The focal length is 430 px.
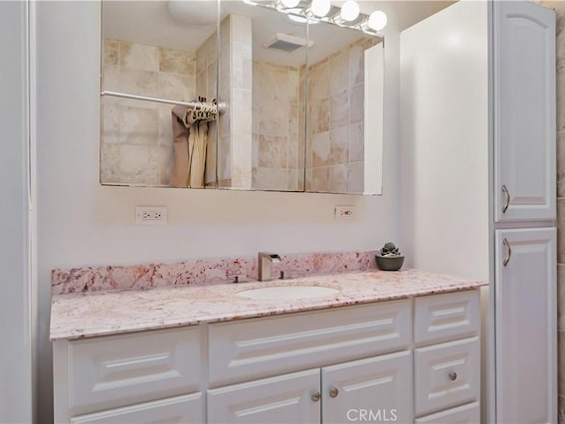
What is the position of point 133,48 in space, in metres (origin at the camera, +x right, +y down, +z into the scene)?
(-0.57, -0.62, 1.63)

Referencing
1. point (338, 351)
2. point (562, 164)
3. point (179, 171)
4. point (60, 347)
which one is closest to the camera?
point (60, 347)

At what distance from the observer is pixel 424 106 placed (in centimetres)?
212

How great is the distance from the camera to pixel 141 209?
1.68 metres

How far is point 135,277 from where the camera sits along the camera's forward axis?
1647 millimetres

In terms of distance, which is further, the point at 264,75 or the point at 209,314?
the point at 264,75

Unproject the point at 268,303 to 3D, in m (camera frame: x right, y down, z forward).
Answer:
(-0.05, 0.30, 1.38)

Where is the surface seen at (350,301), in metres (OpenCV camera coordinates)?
(0.23, 0.30, 1.42)

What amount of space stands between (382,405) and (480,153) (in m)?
1.12

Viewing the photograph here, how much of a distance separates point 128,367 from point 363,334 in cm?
76

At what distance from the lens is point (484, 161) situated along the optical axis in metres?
1.83

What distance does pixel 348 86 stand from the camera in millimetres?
2035

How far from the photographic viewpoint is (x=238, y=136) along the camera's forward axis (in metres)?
1.80

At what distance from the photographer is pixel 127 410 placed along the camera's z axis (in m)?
1.14

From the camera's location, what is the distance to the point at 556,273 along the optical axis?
80.5 inches

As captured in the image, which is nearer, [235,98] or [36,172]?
[36,172]

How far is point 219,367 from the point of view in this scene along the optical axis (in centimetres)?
125

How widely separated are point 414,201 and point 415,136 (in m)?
0.33

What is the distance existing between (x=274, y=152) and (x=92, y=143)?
73 centimetres

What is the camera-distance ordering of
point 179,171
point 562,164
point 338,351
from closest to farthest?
point 338,351
point 179,171
point 562,164

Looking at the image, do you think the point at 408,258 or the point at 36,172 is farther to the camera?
the point at 408,258

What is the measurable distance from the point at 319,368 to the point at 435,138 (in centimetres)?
126

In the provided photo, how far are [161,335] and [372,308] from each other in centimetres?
72
